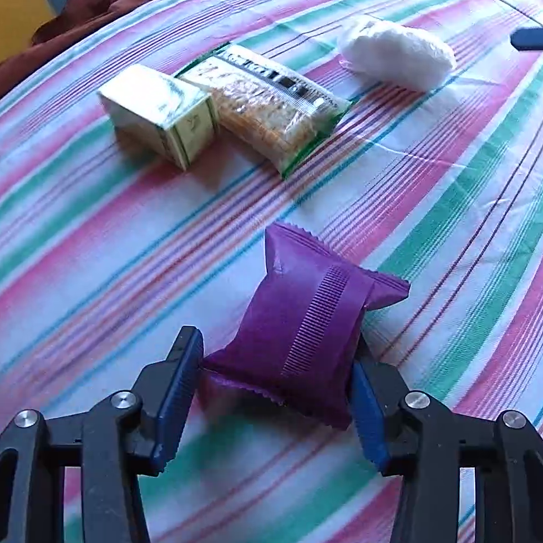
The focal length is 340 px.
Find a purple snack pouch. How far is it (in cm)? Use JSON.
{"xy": [304, 328], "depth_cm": 9.8}
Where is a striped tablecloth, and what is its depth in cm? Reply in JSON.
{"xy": [465, 201], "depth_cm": 14.5}
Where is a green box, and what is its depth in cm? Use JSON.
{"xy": [160, 115], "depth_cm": 14.3}
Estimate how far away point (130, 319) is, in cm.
12.9
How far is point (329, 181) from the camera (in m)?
0.154
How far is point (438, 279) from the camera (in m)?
0.129
